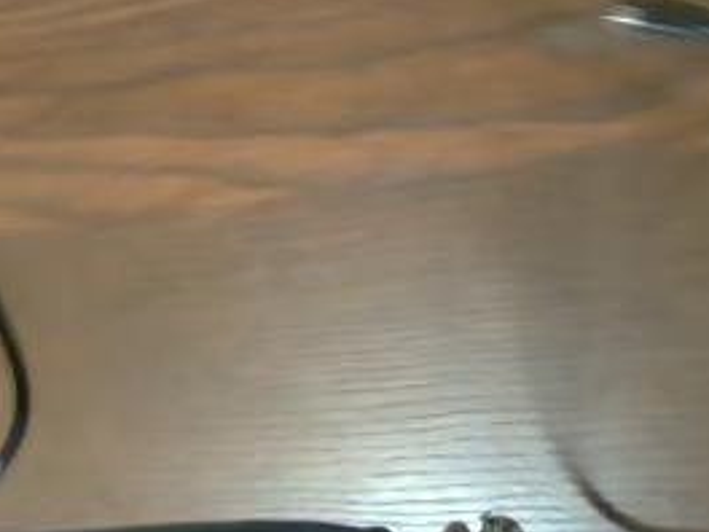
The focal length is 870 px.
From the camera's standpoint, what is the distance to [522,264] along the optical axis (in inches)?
12.34

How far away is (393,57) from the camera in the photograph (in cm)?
32.5

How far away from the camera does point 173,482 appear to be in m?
0.361

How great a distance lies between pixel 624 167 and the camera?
0.301 meters

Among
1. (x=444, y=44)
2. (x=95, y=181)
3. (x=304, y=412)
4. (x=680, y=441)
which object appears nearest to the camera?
(x=680, y=441)

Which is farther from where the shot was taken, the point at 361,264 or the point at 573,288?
the point at 361,264

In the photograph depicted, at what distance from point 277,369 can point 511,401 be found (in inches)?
3.64

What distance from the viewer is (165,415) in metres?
0.361

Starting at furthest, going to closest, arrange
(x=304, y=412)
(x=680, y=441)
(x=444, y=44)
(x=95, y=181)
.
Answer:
(x=95, y=181)
(x=304, y=412)
(x=444, y=44)
(x=680, y=441)

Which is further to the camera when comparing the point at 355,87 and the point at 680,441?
the point at 355,87

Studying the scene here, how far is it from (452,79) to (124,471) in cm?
20.8

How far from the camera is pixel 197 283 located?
354mm

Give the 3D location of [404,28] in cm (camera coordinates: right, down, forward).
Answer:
(1.9, -8.8, 32.4)

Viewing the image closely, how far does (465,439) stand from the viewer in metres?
0.322

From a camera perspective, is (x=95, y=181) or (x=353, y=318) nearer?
(x=353, y=318)

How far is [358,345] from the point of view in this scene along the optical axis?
1.096ft

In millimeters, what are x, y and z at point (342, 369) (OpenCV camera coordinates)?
(-4, 40, 337)

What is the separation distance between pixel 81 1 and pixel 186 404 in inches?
6.65

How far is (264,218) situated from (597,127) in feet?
0.428

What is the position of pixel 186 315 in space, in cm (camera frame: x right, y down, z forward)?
(-6.7, 2.0, 35.6)

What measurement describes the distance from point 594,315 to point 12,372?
246 mm

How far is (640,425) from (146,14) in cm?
24.7

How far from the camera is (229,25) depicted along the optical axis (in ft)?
1.132
